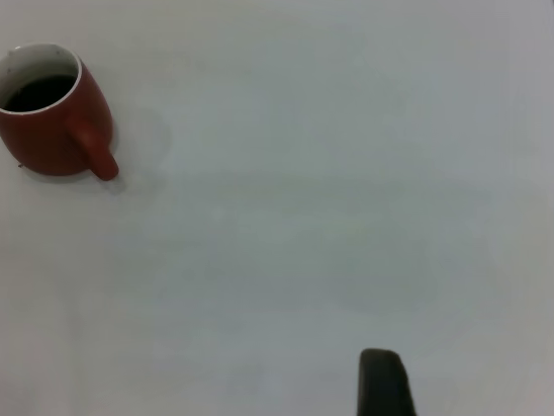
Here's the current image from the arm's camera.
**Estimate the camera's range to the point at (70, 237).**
Somewhere near 0.525m.

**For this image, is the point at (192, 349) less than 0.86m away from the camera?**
yes

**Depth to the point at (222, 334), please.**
Depth: 0.483m.

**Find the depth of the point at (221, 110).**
Depth: 0.595m.

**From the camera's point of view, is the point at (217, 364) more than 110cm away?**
no

